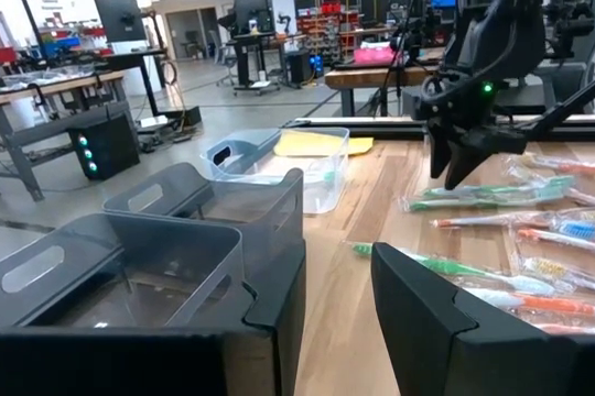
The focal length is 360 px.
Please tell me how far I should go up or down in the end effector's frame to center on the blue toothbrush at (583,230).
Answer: Shift 107 millimetres down.
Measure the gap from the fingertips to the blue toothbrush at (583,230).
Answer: About 403 millimetres straight-line.
